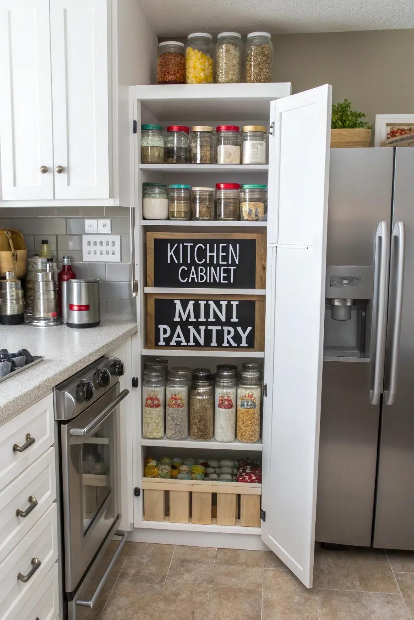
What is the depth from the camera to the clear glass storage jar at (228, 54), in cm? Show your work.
Opposite edges: (229, 31), (227, 83)
Real size parallel to the image plane ≈ 22.4 cm
Size in pixels = √((229 - 227)² + (83 - 31)²) = 52 px
Focal length ≈ 530 px
Distance from the camera = focal length × real size / size in pixels = 530 × 22.4 / 52 = 228.3 cm
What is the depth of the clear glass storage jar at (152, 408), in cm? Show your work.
Opposite edges: (153, 370), (153, 439)
Real size parallel to the image plane ≈ 32.0 cm
Size in pixels = 439 - 370 = 69 px
Distance from the camera = focal length × real size / size in pixels = 530 × 32.0 / 69 = 245.8 cm
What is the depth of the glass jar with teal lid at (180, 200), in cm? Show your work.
Opposite edges: (179, 184), (179, 220)
Real size parallel to the image plane ≈ 16.2 cm
Size in pixels = 220 - 184 = 36 px
Distance from the camera = focal length × real size / size in pixels = 530 × 16.2 / 36 = 238.5 cm
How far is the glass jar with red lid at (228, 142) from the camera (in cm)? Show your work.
Opposite edges: (228, 124), (228, 164)
Real size parallel to the image plane ≈ 17.4 cm
Size in pixels = 164 - 124 = 40 px
Distance from the camera = focal length × real size / size in pixels = 530 × 17.4 / 40 = 230.6 cm
